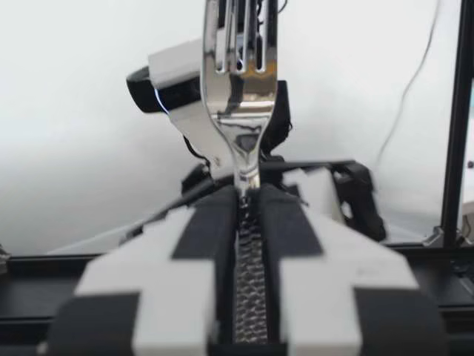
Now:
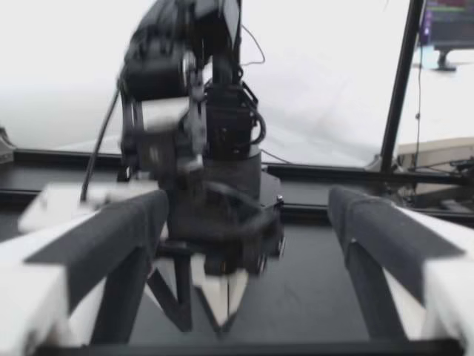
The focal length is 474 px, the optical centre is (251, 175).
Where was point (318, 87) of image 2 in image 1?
[355, 150]
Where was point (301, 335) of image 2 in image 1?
out of view
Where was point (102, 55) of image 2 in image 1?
[100, 141]
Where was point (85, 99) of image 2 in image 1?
[85, 191]
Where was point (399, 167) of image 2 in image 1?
[467, 240]
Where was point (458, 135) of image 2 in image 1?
out of view
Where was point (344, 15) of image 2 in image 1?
[377, 65]
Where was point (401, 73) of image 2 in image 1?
[456, 127]
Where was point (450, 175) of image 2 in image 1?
out of view
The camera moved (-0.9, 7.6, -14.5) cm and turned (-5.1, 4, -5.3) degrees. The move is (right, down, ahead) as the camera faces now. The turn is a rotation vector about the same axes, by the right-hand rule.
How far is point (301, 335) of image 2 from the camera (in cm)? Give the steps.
Match in image 1: out of view, so can't triangulate
Depth ≈ 50.3 cm
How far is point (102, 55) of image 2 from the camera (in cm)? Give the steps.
Match in image 1: (100, 141)
Lens distortion: small
Corrected for the turn = (100, 141) rotated by (5.1, -4, 5.3) degrees = (67, 81)
Parallax in x = 67 − 102 = -35 px
Pixels from centre = 67 − 251 = -184 px
Depth = (focal length × move right − pixels from centre × move ahead) ÷ parallax = (474 × (-0.9) − (-184) × (-14.5)) ÷ (-35) = (-426.6 − 2668) ÷ (-35) = -3094.6 ÷ (-35) = 88.4 cm
